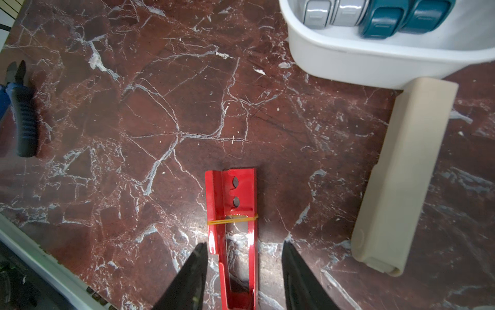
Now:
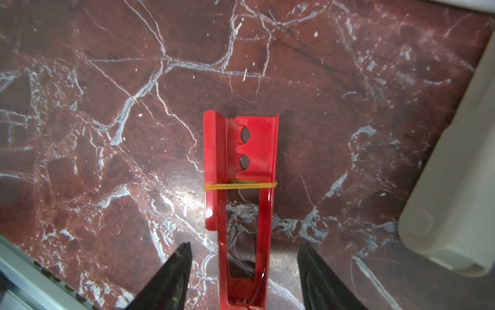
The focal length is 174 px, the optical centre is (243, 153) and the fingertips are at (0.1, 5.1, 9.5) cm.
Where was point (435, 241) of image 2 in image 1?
[365, 251]
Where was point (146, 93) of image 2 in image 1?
[167, 157]
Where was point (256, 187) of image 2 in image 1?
[244, 220]
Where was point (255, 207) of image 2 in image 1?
[246, 235]
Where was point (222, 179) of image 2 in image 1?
[221, 215]
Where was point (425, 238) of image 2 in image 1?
[361, 249]
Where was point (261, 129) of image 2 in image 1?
[245, 177]
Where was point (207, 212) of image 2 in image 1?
[211, 241]
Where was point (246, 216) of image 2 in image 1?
[240, 242]
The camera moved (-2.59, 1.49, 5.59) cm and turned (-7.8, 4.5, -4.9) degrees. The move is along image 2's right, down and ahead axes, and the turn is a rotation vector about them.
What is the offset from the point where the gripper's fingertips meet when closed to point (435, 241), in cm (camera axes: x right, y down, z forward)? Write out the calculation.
Match in image 1: (365, 251)
Lens distortion: small
With the camera's turn undone = (365, 251) rotated by (7.8, -4.5, 4.9) degrees = (332, 226)
Parallax in x = 332 - 435 = -103 px
Pixels from centre = 332 - 243 = 89 px
Depth = (focal length · move right - pixels from centre · move ahead) / parallax = (174 · (-2.59) - 89 · 5.59) / (-103) = (-450.66 - 497.51) / (-103) = -948.17 / (-103) = 9.2 cm
Right of the camera ≈ 10.2 cm
Down from the camera ≈ 4.4 cm
Offset = (right, down, depth) - fingertips = (10.2, 4.4, 9.2) - (0.1, 5.1, 9.5) = (10.1, -0.7, -0.3) cm
Is that point where the fingertips would close? no
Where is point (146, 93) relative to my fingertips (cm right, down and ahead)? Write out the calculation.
Match in image 1: (167, 157)
Lens distortion: small, but non-square pixels can throw off triangulation
Depth ≈ 14.6 cm
Right of the camera ≈ -8.1 cm
Down from the camera ≈ -4.7 cm
Offset = (right, down, depth) - fingertips = (-8.1, -4.7, 14.6) - (0.1, 5.1, 9.5) = (-8.2, -9.8, 5.1) cm
Is that point where the fingertips would close? no
